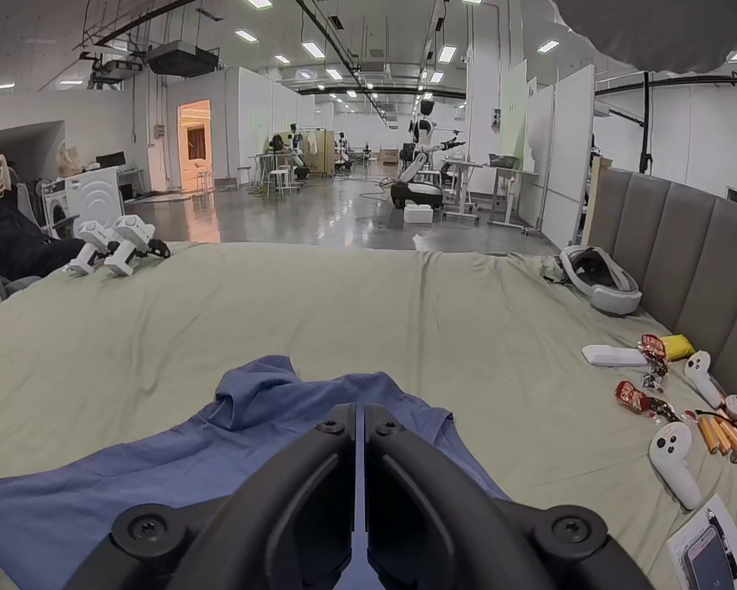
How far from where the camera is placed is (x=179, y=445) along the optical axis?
28.0cm

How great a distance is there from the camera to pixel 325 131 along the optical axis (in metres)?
6.11

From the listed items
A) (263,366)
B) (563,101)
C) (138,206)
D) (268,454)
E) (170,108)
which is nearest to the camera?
(268,454)

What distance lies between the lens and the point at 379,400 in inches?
14.48

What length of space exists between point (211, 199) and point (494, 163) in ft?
16.29

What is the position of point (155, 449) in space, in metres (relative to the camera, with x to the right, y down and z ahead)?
(-0.249, 0.186, 0.265)

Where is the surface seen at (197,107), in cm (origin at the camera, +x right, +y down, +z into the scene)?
(-416.9, -456.3, 558.3)

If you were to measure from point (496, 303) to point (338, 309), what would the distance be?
34.7 cm

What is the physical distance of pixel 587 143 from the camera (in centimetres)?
184.5

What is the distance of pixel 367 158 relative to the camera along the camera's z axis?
625.9 cm

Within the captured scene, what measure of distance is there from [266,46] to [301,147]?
2.97m

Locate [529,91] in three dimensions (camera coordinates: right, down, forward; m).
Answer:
(2.232, -2.737, 3.077)

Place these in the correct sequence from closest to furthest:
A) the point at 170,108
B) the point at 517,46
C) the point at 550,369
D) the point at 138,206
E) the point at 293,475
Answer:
the point at 293,475 → the point at 550,369 → the point at 517,46 → the point at 138,206 → the point at 170,108

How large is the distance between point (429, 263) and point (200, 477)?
73.7cm

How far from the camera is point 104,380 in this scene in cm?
34.1

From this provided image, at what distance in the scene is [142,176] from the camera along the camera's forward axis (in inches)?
217.40

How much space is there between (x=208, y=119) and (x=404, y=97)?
4770mm

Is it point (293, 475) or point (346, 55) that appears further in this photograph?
point (346, 55)

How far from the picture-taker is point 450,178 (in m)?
4.34

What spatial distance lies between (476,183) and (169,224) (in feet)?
16.41

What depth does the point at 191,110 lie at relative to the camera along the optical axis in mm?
5603

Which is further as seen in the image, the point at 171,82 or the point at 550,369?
the point at 171,82

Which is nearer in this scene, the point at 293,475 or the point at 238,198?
the point at 293,475
